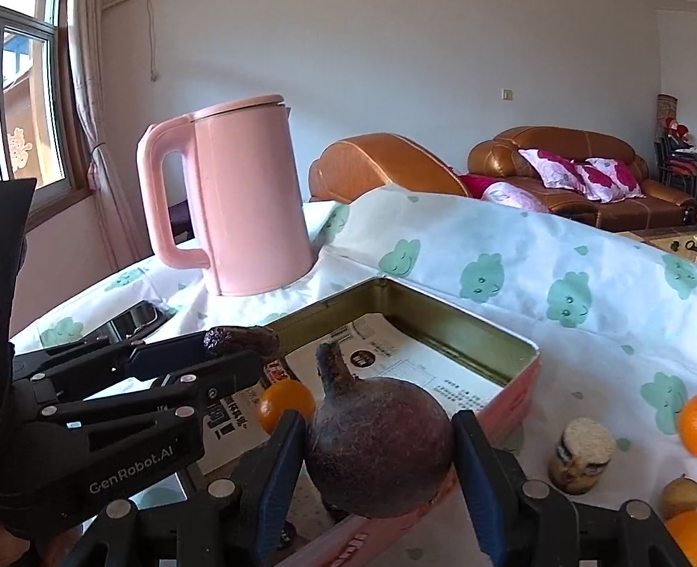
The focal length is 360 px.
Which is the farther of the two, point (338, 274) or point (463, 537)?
point (338, 274)

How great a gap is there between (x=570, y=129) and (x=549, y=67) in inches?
23.02

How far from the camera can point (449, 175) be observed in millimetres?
1219

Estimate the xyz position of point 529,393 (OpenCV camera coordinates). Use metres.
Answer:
(0.103, 0.061, 0.180)

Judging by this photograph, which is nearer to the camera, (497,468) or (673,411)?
(497,468)

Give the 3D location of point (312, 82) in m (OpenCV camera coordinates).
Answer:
(-0.247, -1.284, 2.057)

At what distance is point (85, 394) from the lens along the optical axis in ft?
0.45

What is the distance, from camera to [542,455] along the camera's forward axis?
16.8 centimetres

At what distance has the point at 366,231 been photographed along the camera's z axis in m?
0.44

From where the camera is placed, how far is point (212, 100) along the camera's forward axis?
6.351 ft

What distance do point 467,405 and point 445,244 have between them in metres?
0.21

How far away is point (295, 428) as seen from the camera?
10.3 cm

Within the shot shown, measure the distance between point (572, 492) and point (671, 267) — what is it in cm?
24.9

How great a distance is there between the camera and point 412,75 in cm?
217.4

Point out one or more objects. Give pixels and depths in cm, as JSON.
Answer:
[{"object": "round purple stemmed fruit", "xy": [380, 443], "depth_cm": 9.0}]

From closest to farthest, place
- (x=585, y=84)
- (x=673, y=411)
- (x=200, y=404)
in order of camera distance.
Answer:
(x=200, y=404)
(x=673, y=411)
(x=585, y=84)

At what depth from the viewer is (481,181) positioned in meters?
1.39

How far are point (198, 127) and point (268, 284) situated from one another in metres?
0.19
